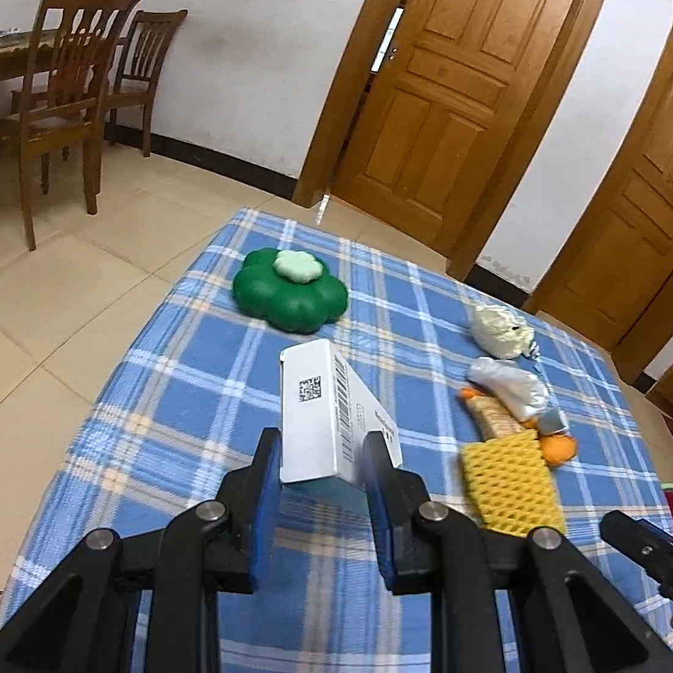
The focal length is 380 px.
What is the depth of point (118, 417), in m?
0.19
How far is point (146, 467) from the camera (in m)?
0.17
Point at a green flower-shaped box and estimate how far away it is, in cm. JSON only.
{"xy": [289, 305], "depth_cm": 27.3}
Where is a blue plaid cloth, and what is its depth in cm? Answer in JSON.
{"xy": [324, 651], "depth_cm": 13.2}
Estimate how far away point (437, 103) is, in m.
1.58
